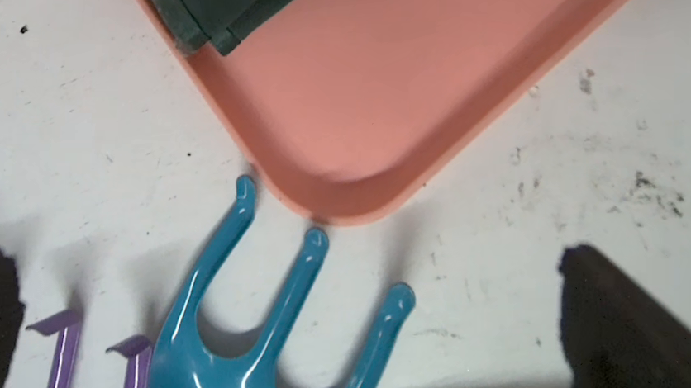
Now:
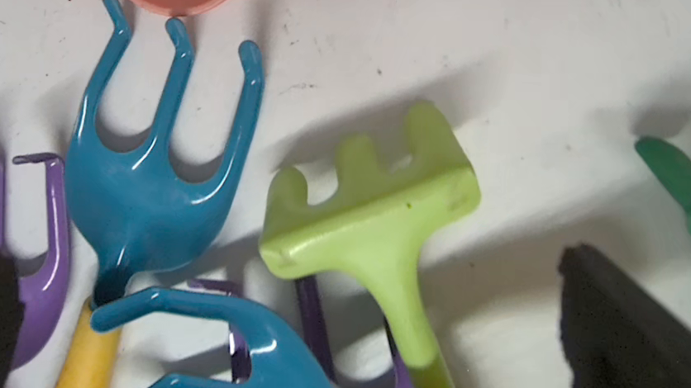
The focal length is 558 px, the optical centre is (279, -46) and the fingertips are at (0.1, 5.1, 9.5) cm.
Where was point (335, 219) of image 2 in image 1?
out of view
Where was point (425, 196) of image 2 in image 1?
out of view
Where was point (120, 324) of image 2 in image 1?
out of view
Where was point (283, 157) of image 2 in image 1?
out of view
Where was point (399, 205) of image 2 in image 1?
out of view
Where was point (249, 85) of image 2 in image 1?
[382, 319]
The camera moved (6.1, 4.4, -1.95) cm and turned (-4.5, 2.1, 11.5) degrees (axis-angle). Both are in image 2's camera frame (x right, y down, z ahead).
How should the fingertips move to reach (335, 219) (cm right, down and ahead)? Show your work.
Same point in image 1: out of view, so can't triangulate
Depth ≈ 18.2 cm
Right of the camera ≈ 1.9 cm
Down from the camera ≈ 8.1 cm
From the fingertips = (right, down, depth) - fingertips = (1.9, 8.1, 18.2) - (0.1, 5.1, 9.5) = (1.8, 3.0, 8.7) cm
Is that point where the fingertips would close? no
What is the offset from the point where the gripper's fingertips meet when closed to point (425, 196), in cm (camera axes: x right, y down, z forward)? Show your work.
Same point in image 1: out of view, so can't triangulate
Depth ≈ 17.7 cm
Right of the camera ≈ 4.6 cm
Down from the camera ≈ 7.2 cm
From the fingertips = (right, down, depth) - fingertips = (4.6, 7.2, 17.7) - (0.1, 5.1, 9.5) = (4.5, 2.1, 8.2) cm
Is that point where the fingertips would close? no
